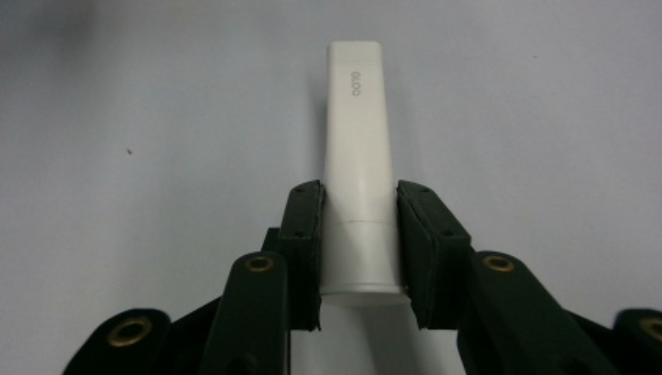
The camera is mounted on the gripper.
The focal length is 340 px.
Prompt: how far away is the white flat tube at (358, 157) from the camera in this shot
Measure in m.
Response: 0.085 meters.

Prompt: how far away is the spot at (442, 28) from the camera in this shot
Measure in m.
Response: 0.173 meters.

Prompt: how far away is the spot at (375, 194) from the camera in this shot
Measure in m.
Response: 0.080 meters.

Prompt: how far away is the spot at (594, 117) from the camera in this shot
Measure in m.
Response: 0.150 meters.

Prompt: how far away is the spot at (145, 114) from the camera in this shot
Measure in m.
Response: 0.142 meters.

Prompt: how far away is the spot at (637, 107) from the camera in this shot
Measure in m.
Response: 0.154 meters.

